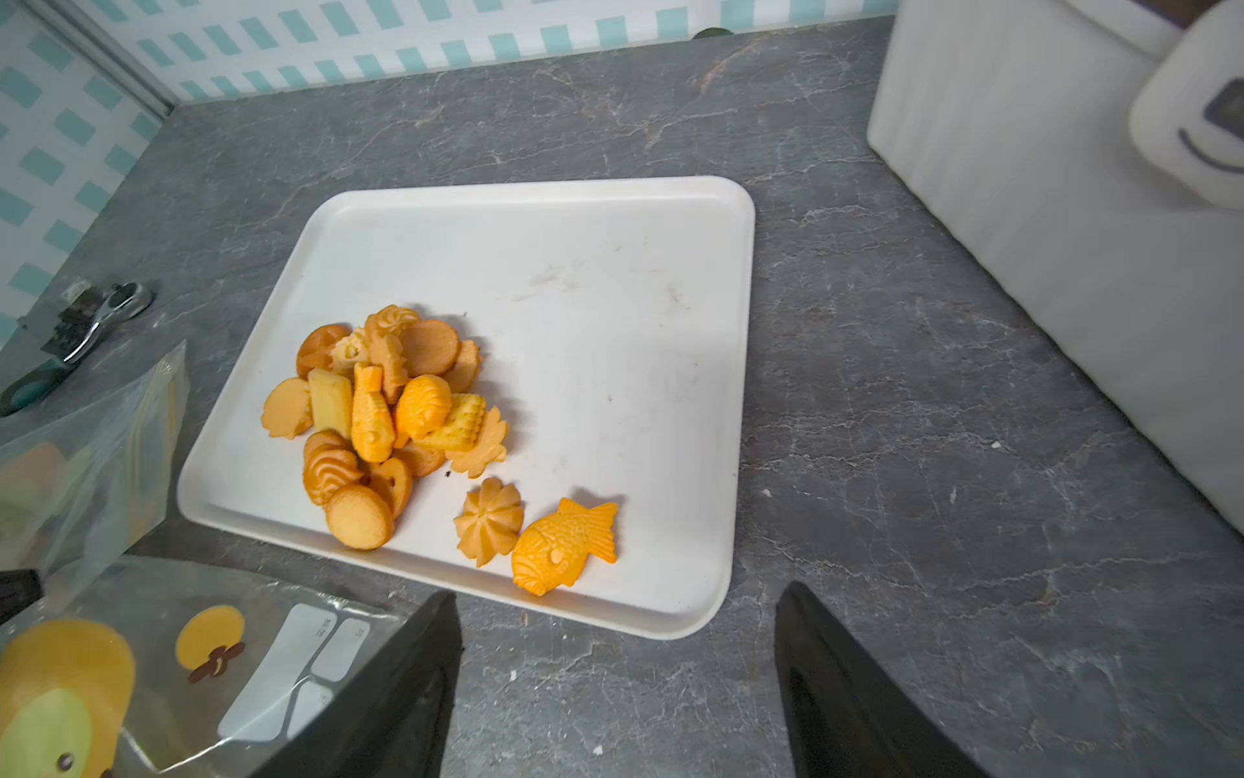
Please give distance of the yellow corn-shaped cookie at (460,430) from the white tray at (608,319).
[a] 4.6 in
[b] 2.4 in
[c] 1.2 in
[a]
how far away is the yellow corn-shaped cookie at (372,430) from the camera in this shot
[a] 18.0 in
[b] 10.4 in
[b]
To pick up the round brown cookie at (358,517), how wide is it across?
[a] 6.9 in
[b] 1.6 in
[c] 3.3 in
[b]
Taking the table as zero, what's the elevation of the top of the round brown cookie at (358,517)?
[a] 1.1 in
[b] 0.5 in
[a]
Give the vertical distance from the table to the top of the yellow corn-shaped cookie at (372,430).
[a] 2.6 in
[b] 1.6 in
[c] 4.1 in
[b]
